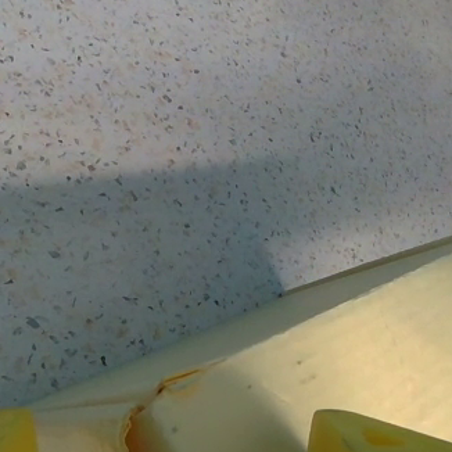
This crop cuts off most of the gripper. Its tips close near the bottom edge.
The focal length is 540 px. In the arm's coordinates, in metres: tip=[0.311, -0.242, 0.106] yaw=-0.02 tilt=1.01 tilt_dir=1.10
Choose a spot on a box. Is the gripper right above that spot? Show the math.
Box: pixel (344, 351)
Where the gripper would land: (170, 437)
Offset right in the image ~ 0.036 m
Offset up in the image ~ 0.017 m
Image right, in the arm's axes = (cos(yaw), sin(yaw)) = (cos(-0.02), sin(-0.02)) = (1.000, -0.020)
Image up, in the arm's axes = (-sin(yaw), cos(yaw)) = (0.020, 1.000)
Move = offset right * image right + offset up * image up = 0.036 * (1.000, -0.020) + 0.017 * (0.020, 1.000) = (0.036, 0.016) m
Target = tip + move = (0.311, -0.242) + (0.036, 0.016) = (0.347, -0.226) m
Length of the move = sqrt(0.036**2 + 0.016**2) = 0.039 m
Lined up (within 0.02 m)? 0.039 >= 0.02, so no
